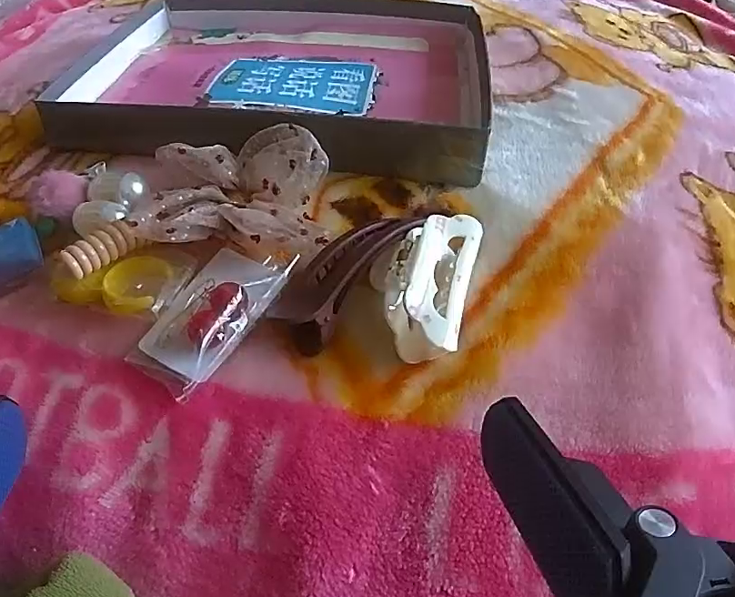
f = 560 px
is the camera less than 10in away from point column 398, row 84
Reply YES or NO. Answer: NO
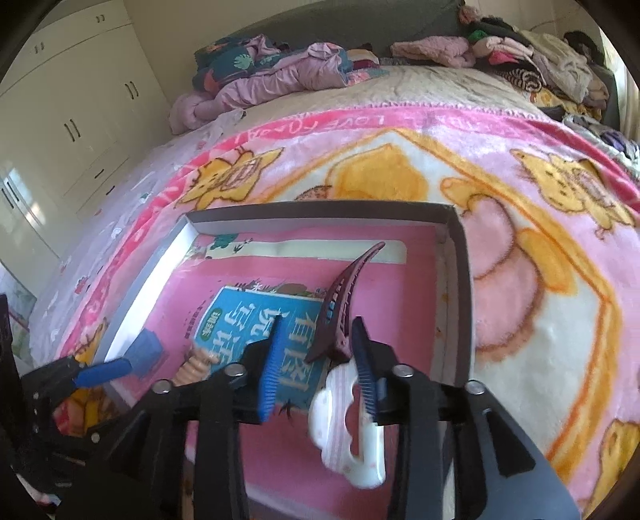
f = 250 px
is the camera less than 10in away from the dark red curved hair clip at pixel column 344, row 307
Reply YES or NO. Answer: YES
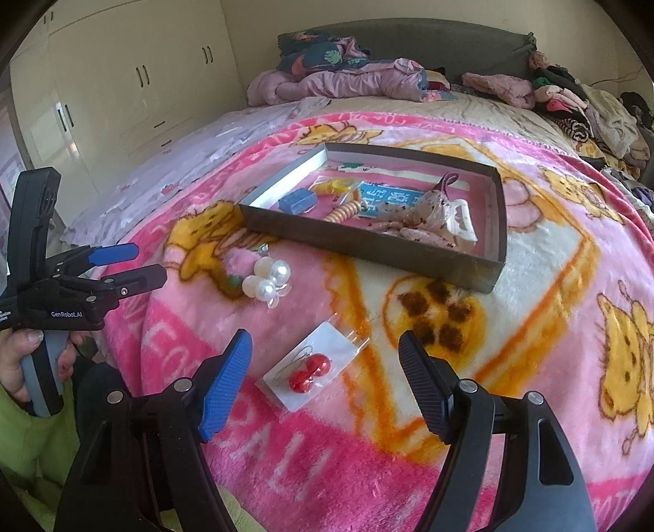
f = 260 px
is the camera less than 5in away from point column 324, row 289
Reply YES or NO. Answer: NO
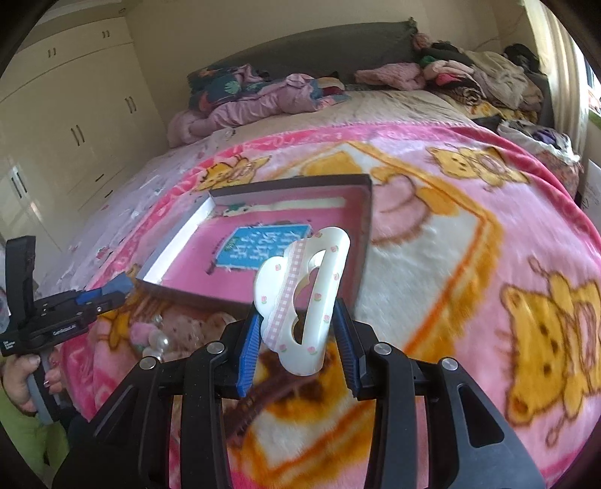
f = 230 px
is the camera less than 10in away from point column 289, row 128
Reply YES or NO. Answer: NO
